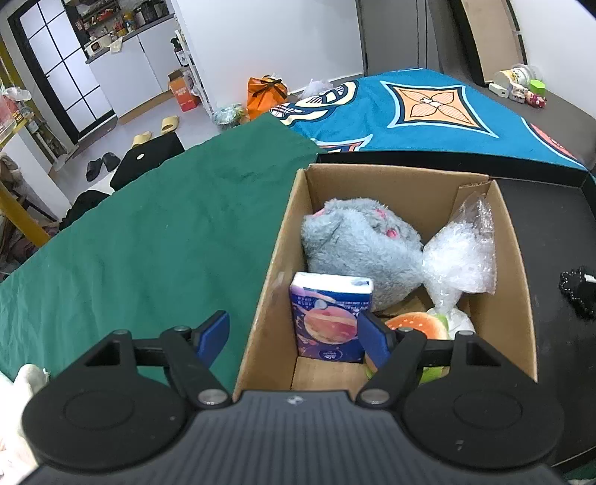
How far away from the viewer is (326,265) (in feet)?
0.60

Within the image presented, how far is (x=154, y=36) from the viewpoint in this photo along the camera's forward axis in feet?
4.91

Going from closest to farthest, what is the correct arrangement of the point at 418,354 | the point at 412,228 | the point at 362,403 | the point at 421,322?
1. the point at 362,403
2. the point at 418,354
3. the point at 421,322
4. the point at 412,228

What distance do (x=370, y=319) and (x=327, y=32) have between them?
5.061ft

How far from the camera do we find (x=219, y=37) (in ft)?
3.30

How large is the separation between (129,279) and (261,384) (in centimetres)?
26.1

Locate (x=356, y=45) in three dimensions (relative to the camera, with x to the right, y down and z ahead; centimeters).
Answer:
(35.2, -113.8, 122.2)

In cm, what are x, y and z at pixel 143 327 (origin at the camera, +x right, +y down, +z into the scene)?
(-16.5, 8.6, 26.5)

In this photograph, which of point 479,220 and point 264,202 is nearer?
point 479,220

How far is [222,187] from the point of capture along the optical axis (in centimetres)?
36.7

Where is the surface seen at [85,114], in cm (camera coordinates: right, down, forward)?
(-213.3, -137.8, 198.8)

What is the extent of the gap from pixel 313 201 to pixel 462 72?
2.149 feet

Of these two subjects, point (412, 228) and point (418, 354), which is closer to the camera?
point (418, 354)

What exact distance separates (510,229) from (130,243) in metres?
0.42

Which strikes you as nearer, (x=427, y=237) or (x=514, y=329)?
(x=514, y=329)

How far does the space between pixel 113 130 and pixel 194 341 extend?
2661 mm

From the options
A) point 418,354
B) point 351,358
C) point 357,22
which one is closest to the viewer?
point 418,354

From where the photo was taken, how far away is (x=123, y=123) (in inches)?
76.23

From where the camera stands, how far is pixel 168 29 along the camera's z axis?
4.913 feet

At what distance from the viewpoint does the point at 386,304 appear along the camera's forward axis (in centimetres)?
17.9

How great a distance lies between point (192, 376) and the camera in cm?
6.7

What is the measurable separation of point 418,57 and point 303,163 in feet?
3.61

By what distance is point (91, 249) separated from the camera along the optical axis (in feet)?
1.20
